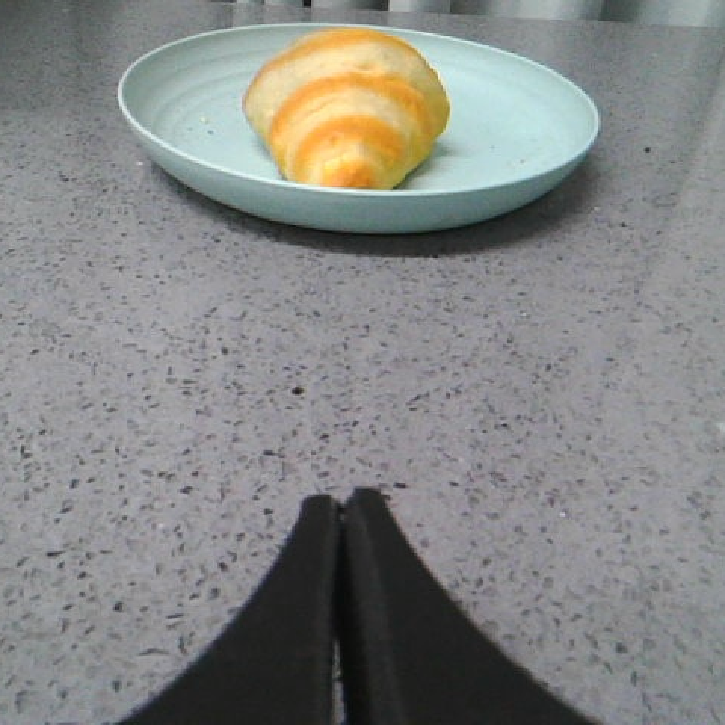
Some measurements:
**Question:** Advance the TCP 18 centimeters along its approach direction: would it remain short of the pale blue plate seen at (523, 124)?
**Answer:** Yes.

**Question:** How distant is the bread from the gripper fingertips, in cm? Just the number.
**Answer:** 19.9

**Question:** Sideways move to line up with the pale blue plate, please. (Unit: cm) Just the number. Count right as positive.
**Answer:** 8.6

**Question:** In the camera's picture, would you move the gripper up or down to point at the pale blue plate?
**Answer:** up

